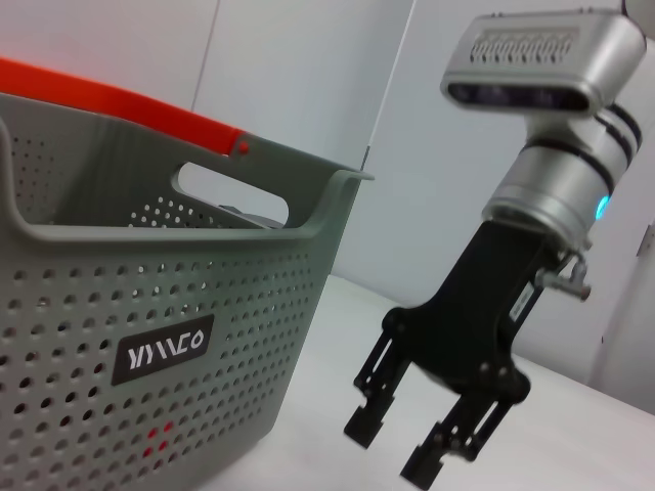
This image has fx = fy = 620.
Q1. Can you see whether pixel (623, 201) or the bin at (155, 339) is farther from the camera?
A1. pixel (623, 201)

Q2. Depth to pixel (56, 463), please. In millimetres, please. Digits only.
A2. 245

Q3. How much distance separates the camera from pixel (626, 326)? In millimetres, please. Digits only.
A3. 823

